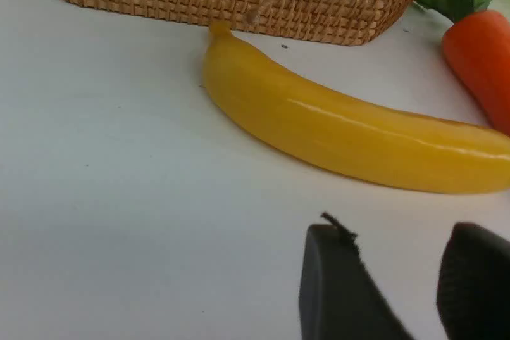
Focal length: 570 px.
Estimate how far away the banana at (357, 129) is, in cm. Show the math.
True size ≈ 16.6 cm
Edge pixels: (202, 67), (507, 189)
Apparent size = √((507 - 202)² + (189 - 67)²) = 328 px
Distance from the camera = focal length · true size / apparent size = 570 · 16.6 / 328 = 28.8 cm
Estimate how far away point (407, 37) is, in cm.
41.9
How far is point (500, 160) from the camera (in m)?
0.279
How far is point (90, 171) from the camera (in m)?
0.250
